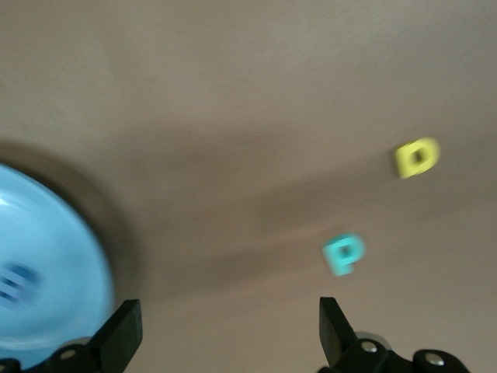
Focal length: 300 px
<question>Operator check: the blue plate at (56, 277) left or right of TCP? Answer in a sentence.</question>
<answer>Relative to the gripper, the blue plate at (56, 277) is on the left.</answer>
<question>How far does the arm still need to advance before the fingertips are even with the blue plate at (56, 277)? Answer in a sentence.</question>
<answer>Only counting the approach direction, the blue plate at (56, 277) is forward of the fingertip plane by 79 mm.</answer>
